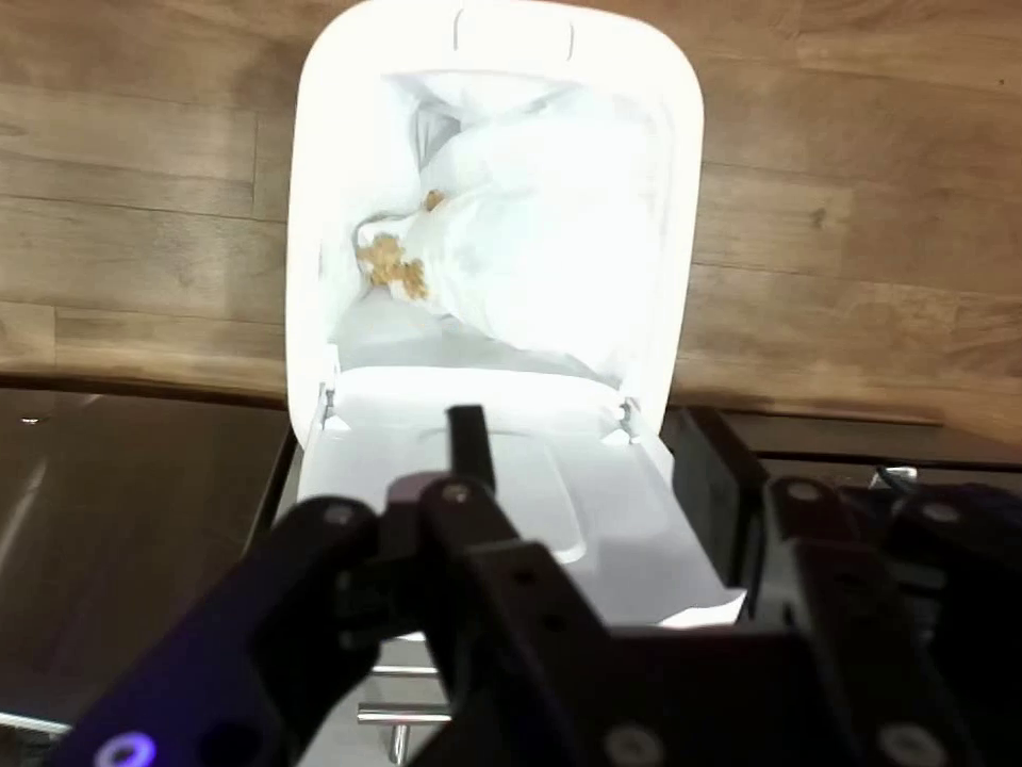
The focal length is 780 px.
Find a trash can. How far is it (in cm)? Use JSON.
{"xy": [309, 235], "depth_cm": 59.7}
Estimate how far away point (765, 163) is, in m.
1.208
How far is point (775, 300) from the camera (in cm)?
126.5
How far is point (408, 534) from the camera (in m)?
0.121
